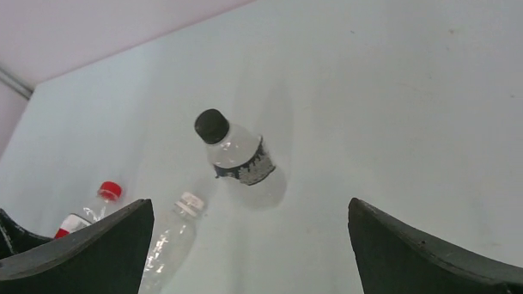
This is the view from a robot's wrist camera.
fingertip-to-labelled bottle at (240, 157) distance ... 18.3 cm.
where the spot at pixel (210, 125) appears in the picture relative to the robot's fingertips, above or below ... Above.
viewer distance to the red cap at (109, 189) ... 52.9 cm.
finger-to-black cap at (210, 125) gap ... 17.3 cm.
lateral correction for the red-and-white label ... Left.
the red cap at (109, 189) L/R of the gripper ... Left.
